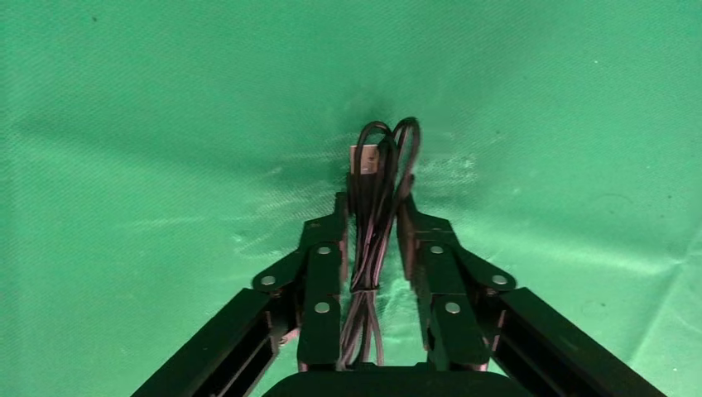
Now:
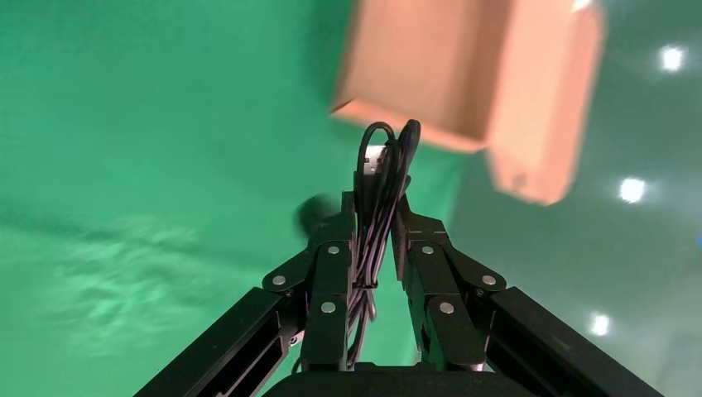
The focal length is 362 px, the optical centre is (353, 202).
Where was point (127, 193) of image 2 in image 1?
[344, 50]
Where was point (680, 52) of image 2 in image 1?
out of view
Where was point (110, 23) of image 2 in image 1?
out of view
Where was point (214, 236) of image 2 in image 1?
[505, 142]
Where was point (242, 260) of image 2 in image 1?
[549, 190]
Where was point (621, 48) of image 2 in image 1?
out of view
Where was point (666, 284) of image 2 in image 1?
out of view
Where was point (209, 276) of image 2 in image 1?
[487, 223]
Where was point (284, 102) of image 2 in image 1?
out of view
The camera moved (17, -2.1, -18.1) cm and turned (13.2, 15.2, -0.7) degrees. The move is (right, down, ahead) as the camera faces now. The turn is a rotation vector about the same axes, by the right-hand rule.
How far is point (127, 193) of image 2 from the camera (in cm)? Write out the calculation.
In image 1: (344, 50)
Lens distortion: small
With the camera's turn undone = (344, 50) rotated by (-13.2, -15.2, 0.7) degrees = (250, 137)
Shift in x = 250 - 127 = 123 px
Pixels from centre = 250 - 353 = -103 px
Depth = (focal length * move right - pixels from centre * move ahead) / shift = (362 * 17 - (-103) * (-18.1)) / 123 = (6154 - 1864.3) / 123 = 4289.7 / 123 = 34.9 cm
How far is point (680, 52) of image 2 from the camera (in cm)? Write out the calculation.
In image 1: out of view, so can't triangulate
Depth by eye: about 63.6 cm
